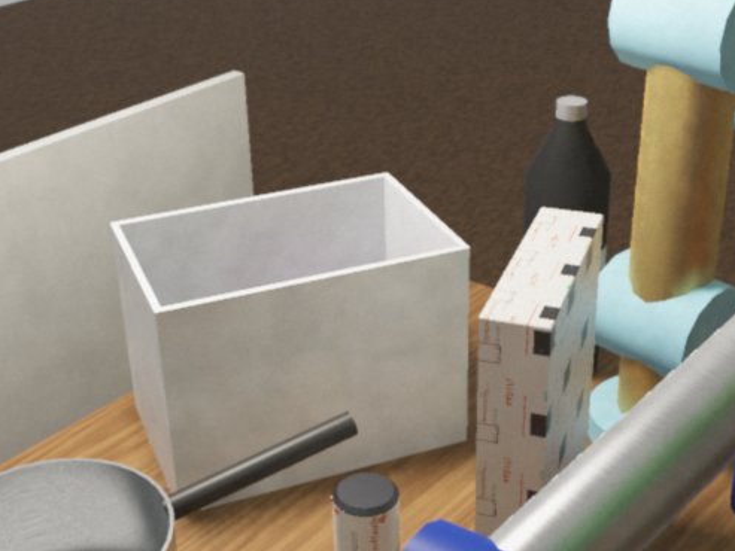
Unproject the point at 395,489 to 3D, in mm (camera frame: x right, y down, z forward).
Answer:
(22, 168, 942)

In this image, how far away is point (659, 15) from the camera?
39.31 inches

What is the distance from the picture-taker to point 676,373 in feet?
2.44

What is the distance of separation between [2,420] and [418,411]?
622 mm

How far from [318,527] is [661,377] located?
1.168 ft

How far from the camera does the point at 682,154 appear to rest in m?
1.04

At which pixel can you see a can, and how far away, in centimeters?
[364, 542], 93.0 centimeters

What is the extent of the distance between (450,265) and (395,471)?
0.22 m

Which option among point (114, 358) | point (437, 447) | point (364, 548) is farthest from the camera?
point (114, 358)

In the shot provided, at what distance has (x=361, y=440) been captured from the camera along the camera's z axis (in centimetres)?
117.2

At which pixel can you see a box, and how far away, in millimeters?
[535,364], 847 millimeters

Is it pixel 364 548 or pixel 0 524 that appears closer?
pixel 364 548

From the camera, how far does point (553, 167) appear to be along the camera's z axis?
1.21 m

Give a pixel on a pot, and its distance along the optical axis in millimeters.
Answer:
[78,538], 1053 millimeters

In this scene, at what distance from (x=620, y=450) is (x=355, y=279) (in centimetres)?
43.3

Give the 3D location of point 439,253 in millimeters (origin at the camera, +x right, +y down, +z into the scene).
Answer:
(67, -20, 1112)

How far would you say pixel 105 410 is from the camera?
1.29m

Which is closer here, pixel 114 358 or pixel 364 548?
pixel 364 548

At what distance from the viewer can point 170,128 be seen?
1.60 meters

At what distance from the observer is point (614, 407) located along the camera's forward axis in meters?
1.21
